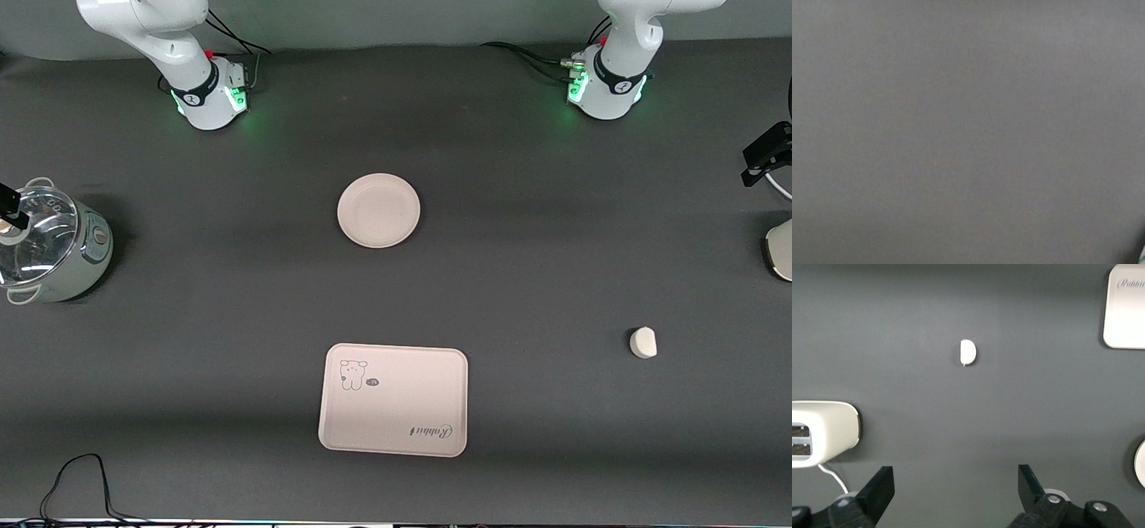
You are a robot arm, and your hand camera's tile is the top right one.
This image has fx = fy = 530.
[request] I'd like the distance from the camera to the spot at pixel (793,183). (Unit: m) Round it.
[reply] It's 0.65 meters away.
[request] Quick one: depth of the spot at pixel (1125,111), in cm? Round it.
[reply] It's roughly 61 centimeters from the lens.
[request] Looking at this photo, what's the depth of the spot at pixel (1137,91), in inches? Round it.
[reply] I'd say 24 inches.
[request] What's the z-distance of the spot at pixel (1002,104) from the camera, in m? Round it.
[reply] Estimated at 0.62 meters.
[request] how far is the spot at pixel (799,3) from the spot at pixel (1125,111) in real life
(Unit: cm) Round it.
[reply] Around 40 centimeters.
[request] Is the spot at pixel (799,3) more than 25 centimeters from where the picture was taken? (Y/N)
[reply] Y.
